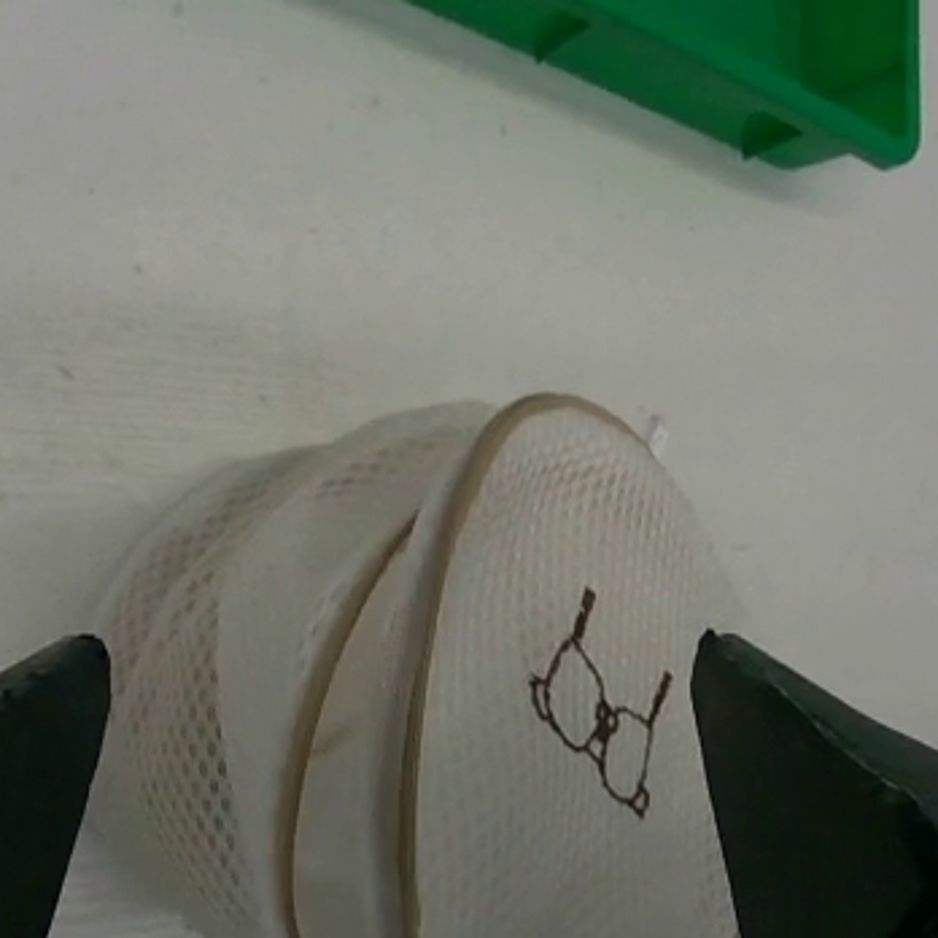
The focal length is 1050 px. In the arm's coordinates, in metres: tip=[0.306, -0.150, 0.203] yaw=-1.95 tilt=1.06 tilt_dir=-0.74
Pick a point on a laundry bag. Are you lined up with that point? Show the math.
Laundry bag: pixel (405, 756)
Going straight down, the gripper lands at: (77, 616)
Error right in the image ≈ 0.023 m
Error up in the image ≈ -0.022 m
Image right, in the arm's axes = (cos(yaw), sin(yaw)) = (cos(-1.95), sin(-1.95)) = (-0.370, -0.929)
Image up, in the arm's axes = (-sin(yaw), cos(yaw)) = (0.929, -0.370)
Move = error right × image right + error up × image up = 0.023 × (-0.370, -0.929) + (-0.022) × (0.929, -0.370) = (-0.029, -0.013) m
New position = tip + move = (0.306, -0.150) + (-0.029, -0.013) = (0.277, -0.163) m
Length of the move = √((-0.029)² + (-0.013)²) = 0.032 m
Lined up (within 0.02 m)? 0.032 ≥ 0.02, so no
